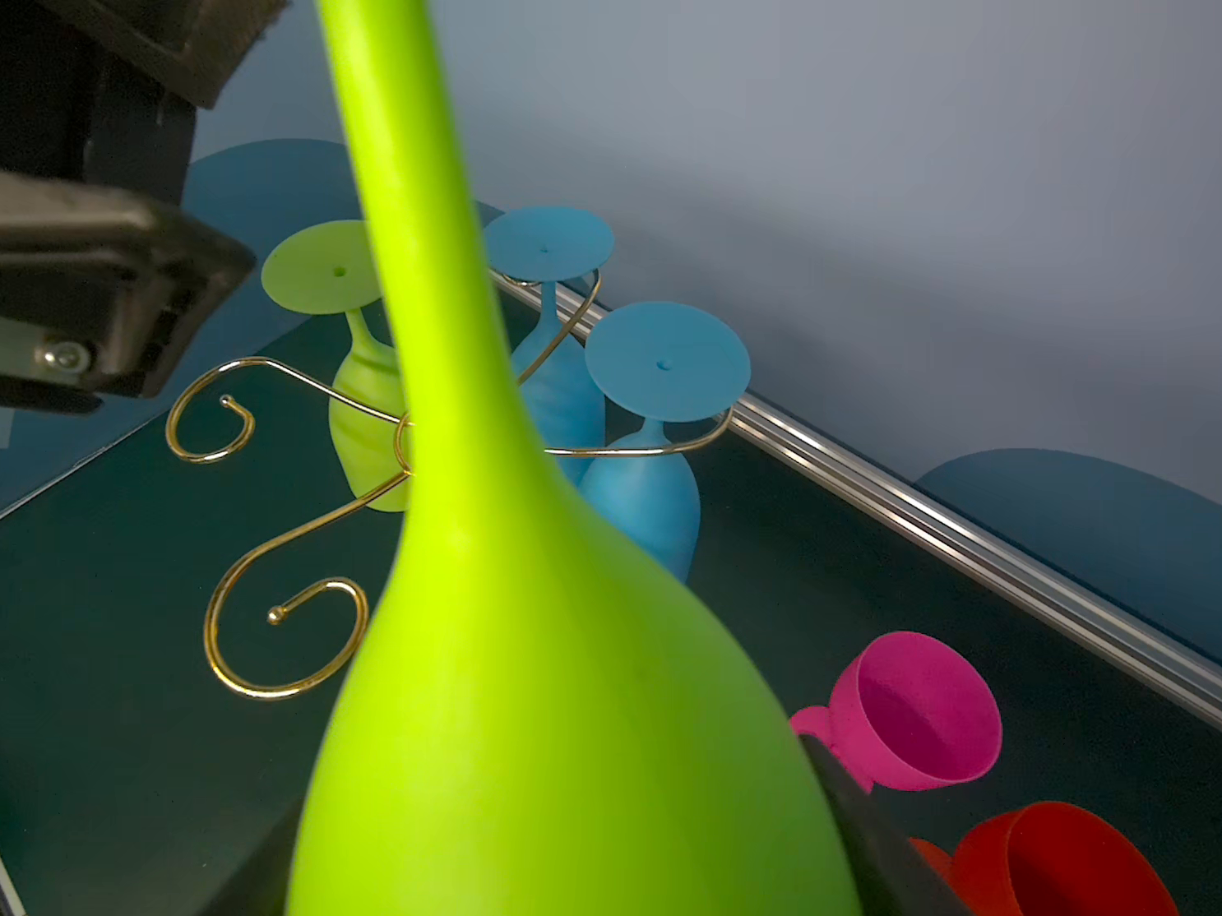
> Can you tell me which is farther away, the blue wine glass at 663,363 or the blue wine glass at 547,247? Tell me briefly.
Looks like the blue wine glass at 547,247.
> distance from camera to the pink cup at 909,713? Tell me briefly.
I'd estimate 39.3 cm.
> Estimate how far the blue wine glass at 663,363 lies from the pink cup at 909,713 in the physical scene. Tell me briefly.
roughly 31.9 cm
